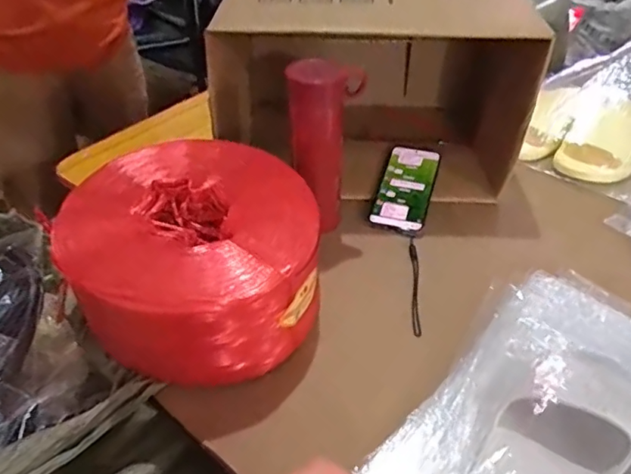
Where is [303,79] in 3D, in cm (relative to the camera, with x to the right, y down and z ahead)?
(-1.5, -18.6, 61.7)

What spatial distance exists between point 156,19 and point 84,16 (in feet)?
3.978

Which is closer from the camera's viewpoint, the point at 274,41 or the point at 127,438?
the point at 127,438

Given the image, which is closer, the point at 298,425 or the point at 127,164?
the point at 298,425

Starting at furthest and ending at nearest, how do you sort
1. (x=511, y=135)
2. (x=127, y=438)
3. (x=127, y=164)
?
(x=511, y=135) > (x=127, y=164) > (x=127, y=438)

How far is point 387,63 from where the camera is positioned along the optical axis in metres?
0.909

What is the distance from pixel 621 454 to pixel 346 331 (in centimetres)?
27.5

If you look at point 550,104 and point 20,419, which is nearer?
point 20,419

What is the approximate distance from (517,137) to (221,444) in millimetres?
530

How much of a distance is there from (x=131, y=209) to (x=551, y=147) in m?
0.657

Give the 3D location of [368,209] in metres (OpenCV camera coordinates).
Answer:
(0.075, -0.039, 0.740)

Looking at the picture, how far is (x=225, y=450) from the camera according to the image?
49.7 cm

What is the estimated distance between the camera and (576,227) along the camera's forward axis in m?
0.713

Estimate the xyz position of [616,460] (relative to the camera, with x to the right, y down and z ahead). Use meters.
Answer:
(0.242, 0.180, 0.418)

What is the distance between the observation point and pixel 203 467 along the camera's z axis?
529 mm

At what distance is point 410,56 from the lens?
90.6 cm

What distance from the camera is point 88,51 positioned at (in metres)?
0.958

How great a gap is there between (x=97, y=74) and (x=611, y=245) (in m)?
0.945

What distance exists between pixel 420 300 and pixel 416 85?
474 mm

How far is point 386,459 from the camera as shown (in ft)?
1.530

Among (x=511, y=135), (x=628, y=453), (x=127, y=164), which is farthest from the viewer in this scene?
(x=511, y=135)

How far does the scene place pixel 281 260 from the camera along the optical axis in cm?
49.8

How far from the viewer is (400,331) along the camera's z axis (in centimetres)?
58.4
